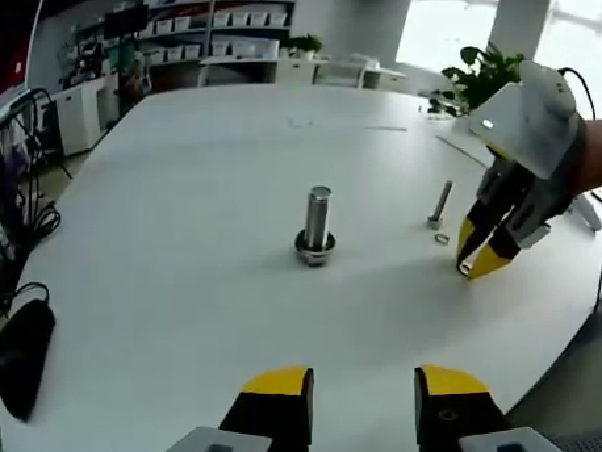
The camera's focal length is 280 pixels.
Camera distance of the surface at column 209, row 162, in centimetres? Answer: 40.7 centimetres.
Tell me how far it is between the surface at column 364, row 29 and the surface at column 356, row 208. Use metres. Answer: 5.048 metres.
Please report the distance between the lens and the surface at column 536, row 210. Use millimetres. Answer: 161 millimetres.
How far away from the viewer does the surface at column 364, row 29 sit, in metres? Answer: 3.915 metres.
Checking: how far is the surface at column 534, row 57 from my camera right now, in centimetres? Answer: 214.1 centimetres.
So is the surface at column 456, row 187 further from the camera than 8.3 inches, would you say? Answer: Yes.
